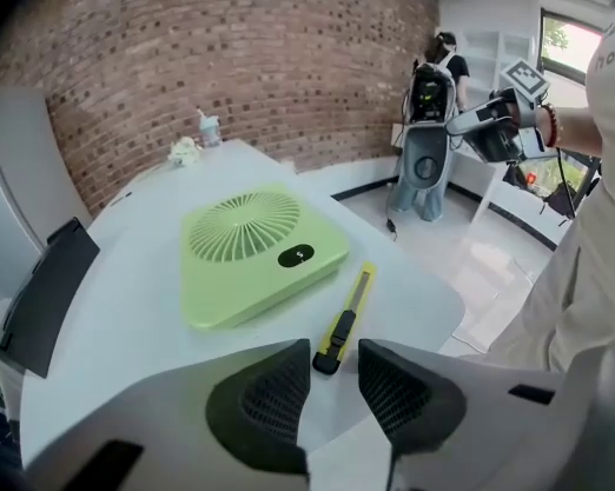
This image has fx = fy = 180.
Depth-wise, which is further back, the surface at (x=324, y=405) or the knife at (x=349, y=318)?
knife at (x=349, y=318)
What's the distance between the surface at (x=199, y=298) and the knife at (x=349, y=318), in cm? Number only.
10.7
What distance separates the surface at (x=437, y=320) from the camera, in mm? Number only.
112
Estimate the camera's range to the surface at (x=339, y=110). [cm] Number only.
124.8
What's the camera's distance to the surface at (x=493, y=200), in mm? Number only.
1444
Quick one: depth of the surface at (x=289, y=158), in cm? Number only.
131.7
